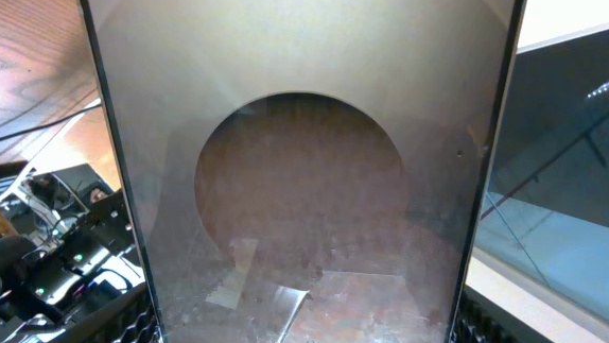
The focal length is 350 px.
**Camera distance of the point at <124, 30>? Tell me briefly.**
The point at <124, 30> has a depth from the camera of 6.5 centimetres.

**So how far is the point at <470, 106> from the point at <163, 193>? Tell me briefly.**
Taking depth into account, the point at <470, 106> and the point at <163, 193> are 6.8 centimetres apart.

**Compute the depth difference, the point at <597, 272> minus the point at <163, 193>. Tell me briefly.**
Measured from the camera, the point at <597, 272> sits behind the point at <163, 193> by 175.2 centimetres.

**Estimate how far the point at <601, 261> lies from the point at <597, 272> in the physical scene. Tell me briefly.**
The straight-line distance between the point at <597, 272> and the point at <601, 261> is 6.1 centimetres.

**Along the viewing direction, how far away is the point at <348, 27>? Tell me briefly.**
The depth of the point at <348, 27> is 6.4 centimetres.

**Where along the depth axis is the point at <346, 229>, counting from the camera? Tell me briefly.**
Along the camera's viewing axis, the point at <346, 229> is 8.0 centimetres out.

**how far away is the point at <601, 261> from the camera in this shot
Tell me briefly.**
The estimated depth of the point at <601, 261> from the camera is 183.6 centimetres.

